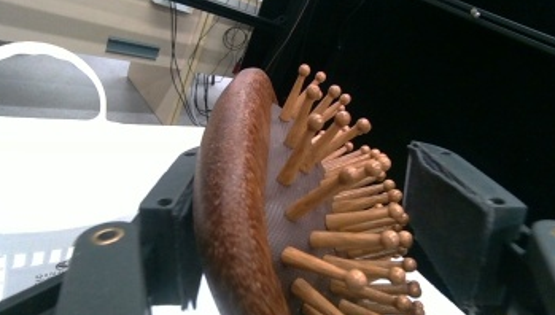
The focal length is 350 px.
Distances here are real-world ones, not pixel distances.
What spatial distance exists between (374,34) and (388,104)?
11.19 inches

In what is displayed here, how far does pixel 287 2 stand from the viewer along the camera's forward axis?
1.342m

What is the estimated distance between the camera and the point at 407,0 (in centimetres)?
121.7

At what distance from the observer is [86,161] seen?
286 mm

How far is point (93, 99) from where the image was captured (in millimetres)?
1660

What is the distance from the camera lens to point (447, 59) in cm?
113.5

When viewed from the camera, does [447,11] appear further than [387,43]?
No

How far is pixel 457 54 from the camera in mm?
1107

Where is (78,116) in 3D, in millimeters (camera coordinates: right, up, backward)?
(-870, 178, -1501)

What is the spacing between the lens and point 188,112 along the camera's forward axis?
5.722ft

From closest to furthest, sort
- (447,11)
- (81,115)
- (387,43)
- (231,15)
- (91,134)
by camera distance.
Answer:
(91,134) → (447,11) → (231,15) → (387,43) → (81,115)

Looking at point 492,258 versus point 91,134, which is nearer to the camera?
point 492,258

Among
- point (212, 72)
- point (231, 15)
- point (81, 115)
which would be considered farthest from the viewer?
point (212, 72)

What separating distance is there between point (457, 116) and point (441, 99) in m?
0.081

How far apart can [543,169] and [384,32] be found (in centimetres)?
70.8

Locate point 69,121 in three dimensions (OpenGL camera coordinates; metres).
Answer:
(-0.160, 0.028, -0.264)

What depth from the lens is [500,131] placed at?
1.039 metres

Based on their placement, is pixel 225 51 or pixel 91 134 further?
pixel 225 51

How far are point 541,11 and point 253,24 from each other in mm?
896

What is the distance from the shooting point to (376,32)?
133.7 cm

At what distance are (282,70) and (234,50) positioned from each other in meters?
0.371

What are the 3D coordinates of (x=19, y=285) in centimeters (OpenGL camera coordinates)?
(-14.6, -7.3, -19.7)

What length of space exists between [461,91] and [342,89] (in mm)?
492
